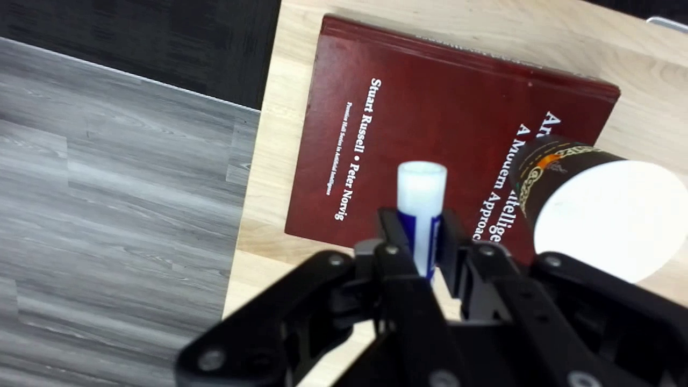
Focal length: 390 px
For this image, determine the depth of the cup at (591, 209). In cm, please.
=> Its depth is about 23.8 centimeters.
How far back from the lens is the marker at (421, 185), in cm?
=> I'd estimate 15.5 centimeters.
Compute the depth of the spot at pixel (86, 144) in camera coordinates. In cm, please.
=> Maybe 133.1 centimeters.
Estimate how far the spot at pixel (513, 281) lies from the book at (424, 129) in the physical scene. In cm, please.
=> It's about 24.3 centimeters.
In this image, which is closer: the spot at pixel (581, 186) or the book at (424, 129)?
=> The spot at pixel (581, 186).
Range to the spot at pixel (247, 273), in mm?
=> Close to 446 millimeters.
